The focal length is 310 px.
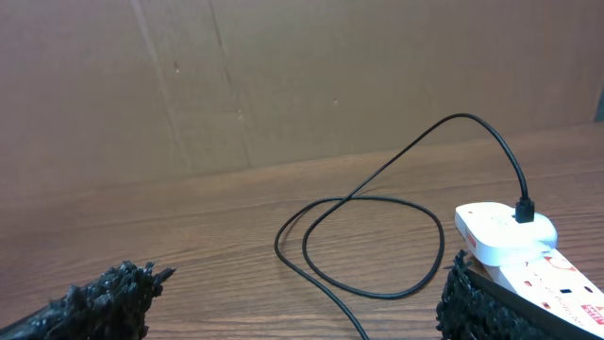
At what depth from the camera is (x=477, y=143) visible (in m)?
0.576

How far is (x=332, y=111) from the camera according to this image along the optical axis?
605 mm

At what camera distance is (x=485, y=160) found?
513 millimetres

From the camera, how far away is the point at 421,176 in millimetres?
506

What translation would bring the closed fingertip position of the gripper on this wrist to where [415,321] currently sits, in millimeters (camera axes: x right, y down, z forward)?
(106, 104, 182)

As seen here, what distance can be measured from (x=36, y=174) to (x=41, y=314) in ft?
2.856

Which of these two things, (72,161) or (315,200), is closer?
(315,200)

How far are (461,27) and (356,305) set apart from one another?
49.4cm

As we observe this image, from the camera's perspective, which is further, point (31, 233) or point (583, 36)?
point (31, 233)

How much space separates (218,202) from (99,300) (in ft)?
1.603

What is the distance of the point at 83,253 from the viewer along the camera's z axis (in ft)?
1.573

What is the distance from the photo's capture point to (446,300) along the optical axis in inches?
3.72

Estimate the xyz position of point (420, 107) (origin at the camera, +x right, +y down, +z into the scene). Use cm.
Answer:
(23.3, -11.8, 58.8)

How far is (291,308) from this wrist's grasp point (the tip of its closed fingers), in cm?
24.5

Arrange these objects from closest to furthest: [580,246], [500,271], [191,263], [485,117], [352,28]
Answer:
1. [500,271]
2. [580,246]
3. [191,263]
4. [352,28]
5. [485,117]

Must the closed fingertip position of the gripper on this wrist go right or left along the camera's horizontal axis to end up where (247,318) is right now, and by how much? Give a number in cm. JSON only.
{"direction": "left", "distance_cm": 5.3}

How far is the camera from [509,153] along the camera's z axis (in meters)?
0.282

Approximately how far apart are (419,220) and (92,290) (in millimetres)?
393

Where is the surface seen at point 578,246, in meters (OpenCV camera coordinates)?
(0.294, 0.083, 0.319)

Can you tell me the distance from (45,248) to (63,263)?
3.29 inches

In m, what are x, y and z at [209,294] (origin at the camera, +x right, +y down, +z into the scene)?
(-0.103, 0.145, 0.352)

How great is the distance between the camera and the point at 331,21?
538 millimetres

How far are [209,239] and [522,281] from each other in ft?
1.237

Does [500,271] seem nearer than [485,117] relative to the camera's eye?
Yes

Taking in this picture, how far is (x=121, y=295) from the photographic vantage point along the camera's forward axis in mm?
79

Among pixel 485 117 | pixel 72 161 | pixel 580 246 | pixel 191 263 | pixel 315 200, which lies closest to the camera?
pixel 580 246

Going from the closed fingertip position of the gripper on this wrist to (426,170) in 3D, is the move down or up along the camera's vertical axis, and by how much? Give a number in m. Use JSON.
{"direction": "up", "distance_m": 0.032}
